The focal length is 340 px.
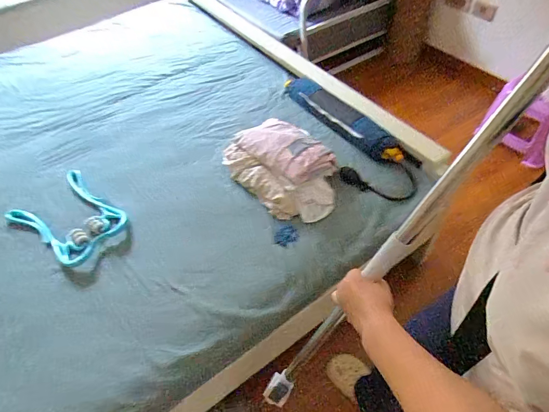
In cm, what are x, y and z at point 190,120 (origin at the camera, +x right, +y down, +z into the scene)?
(-29.0, -29.6, 122.2)

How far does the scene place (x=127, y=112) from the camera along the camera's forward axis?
4.072 feet

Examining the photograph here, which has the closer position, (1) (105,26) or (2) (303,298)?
(2) (303,298)

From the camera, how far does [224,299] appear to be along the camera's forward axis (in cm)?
79.1

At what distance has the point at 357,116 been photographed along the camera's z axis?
108.6 centimetres

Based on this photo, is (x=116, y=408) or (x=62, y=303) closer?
(x=116, y=408)

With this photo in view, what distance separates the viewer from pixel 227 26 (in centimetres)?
148.0

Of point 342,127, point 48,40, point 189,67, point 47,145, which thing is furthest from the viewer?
point 48,40

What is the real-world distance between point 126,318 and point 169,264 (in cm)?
14.6

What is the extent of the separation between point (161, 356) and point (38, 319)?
0.311 meters

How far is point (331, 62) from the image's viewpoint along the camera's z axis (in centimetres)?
202.4

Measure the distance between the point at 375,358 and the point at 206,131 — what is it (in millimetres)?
959

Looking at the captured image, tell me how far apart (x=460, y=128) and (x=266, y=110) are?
638 mm

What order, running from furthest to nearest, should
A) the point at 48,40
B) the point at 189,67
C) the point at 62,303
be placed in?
the point at 48,40 > the point at 189,67 > the point at 62,303

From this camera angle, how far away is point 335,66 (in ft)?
6.812

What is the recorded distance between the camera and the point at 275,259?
2.772 ft

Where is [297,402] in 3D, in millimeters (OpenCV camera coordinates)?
(69, 576, 1003)

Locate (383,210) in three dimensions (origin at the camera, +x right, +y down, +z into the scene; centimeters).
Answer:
(29.5, 1.2, 90.1)

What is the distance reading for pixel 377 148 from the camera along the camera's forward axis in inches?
38.73

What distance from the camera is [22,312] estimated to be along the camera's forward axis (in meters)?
0.840

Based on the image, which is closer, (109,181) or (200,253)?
(200,253)

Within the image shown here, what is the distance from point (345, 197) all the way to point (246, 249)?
30.1 centimetres

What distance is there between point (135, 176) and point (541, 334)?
1.041 meters
